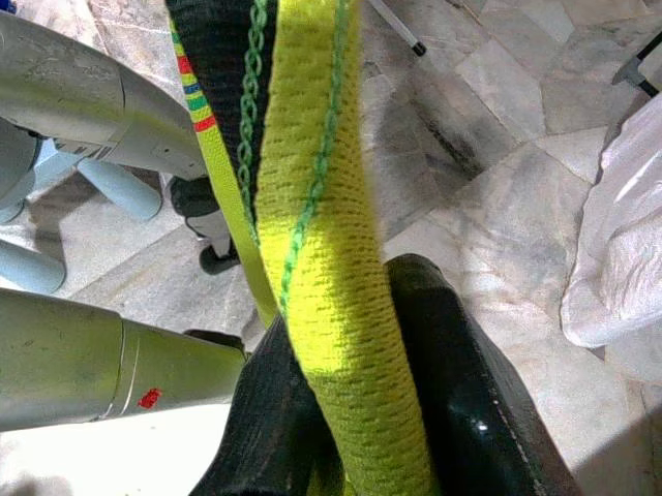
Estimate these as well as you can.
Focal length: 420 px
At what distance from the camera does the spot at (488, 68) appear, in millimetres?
1023 millimetres

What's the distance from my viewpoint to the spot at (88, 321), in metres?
0.312 metres

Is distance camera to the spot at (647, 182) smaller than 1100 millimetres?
yes

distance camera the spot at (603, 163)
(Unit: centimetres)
79.7 centimetres

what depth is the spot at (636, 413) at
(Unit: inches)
30.4 inches

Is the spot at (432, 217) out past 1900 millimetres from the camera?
no

